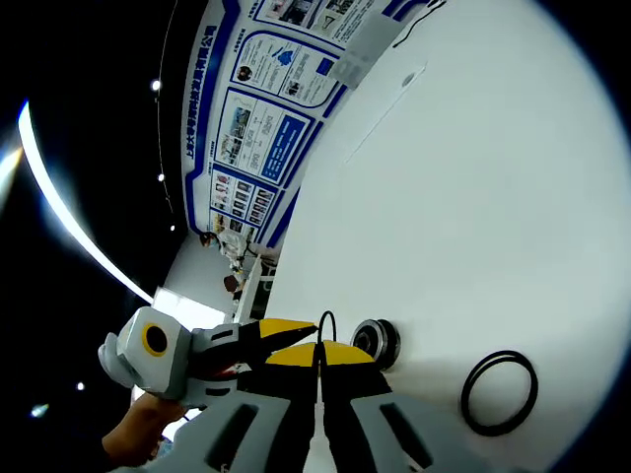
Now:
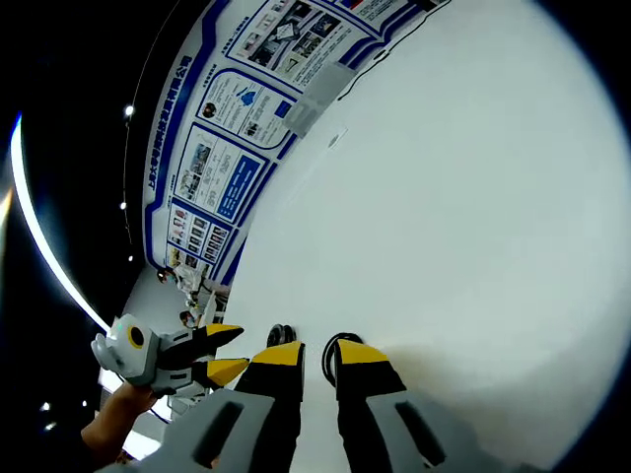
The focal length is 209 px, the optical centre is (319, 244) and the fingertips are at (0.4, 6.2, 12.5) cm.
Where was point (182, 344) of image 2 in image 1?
[225, 345]
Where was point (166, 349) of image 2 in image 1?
[201, 350]
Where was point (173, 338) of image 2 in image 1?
[211, 335]
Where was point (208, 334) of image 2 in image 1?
[262, 336]
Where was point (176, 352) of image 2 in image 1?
[215, 356]
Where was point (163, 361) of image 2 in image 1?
[196, 368]
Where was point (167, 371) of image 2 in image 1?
[201, 383]
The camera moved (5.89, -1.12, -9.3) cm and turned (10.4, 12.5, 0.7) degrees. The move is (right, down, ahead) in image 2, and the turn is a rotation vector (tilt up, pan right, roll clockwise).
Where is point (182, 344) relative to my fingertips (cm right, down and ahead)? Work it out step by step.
In image 1: (225, 345)
Lens distortion: too large to triangulate
Estimated depth ≈ 20.1 cm
Right of the camera ≈ -17.4 cm
Down from the camera ≈ 12.7 cm
From the fingertips = (right, down, depth) − fingertips = (-17.4, 12.7, 20.1) − (0.4, 6.2, 12.5) = (-17.8, 6.5, 7.6) cm
Would closing now pinch that exact spot? no
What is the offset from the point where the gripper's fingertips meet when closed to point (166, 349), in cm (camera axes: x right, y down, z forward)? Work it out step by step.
In image 1: (201, 350)
Lens distortion: too large to triangulate
Estimated depth ≈ 18.9 cm
Right of the camera ≈ -19.8 cm
Down from the camera ≈ 13.6 cm
From the fingertips = (right, down, depth) − fingertips = (-19.8, 13.6, 18.9) − (0.4, 6.2, 12.5) = (-20.2, 7.4, 6.4) cm
Would closing now pinch that exact spot? no
